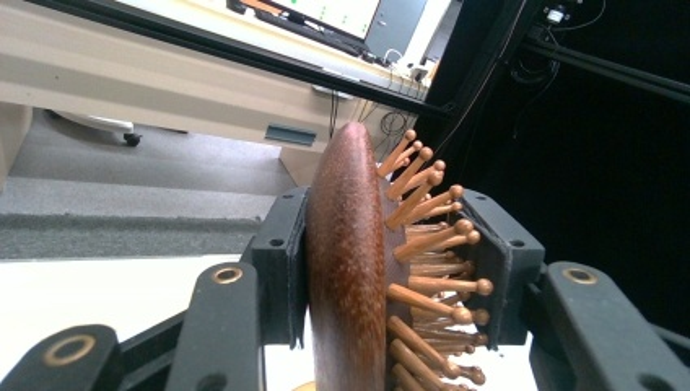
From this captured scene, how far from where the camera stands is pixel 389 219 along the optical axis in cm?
10.2

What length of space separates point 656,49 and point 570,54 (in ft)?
0.665

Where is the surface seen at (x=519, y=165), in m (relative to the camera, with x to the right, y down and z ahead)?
(0.652, -0.109, 1.304)

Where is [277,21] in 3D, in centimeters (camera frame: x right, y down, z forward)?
(-25.0, -64.3, 130.6)

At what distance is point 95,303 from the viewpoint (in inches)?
10.85

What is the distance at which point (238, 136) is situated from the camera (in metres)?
1.325

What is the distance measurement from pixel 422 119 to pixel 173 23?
87.7 centimetres

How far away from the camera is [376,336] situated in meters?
0.072

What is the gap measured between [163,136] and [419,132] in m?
1.256

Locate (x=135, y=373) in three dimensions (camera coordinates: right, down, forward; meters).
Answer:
(-0.038, 0.033, 0.064)

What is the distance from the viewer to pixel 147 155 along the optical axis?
1.558 metres

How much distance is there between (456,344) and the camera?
3.51 inches

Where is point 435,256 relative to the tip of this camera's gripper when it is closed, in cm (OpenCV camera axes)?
(1.6, 1.1, -1.0)

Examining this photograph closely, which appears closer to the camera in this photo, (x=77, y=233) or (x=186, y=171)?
(x=77, y=233)

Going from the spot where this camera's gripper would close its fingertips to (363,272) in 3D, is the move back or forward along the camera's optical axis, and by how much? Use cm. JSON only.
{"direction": "back", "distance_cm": 3.9}

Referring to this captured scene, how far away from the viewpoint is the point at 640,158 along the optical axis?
3.242ft

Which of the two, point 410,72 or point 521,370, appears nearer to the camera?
point 521,370

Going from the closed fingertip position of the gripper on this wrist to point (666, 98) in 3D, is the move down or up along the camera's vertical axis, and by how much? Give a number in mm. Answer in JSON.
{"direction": "up", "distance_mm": 254}

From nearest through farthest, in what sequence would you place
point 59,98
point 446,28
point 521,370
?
point 521,370, point 59,98, point 446,28

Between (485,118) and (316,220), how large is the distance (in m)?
1.345

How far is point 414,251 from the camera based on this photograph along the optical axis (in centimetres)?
9.3

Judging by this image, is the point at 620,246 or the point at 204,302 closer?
the point at 204,302

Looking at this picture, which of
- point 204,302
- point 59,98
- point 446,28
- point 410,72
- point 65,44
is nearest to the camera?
point 204,302

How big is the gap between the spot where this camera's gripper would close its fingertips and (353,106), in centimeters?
138.1

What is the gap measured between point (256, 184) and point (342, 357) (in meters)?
1.691

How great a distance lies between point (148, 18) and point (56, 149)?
0.955 m

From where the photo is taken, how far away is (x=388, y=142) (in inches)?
64.46
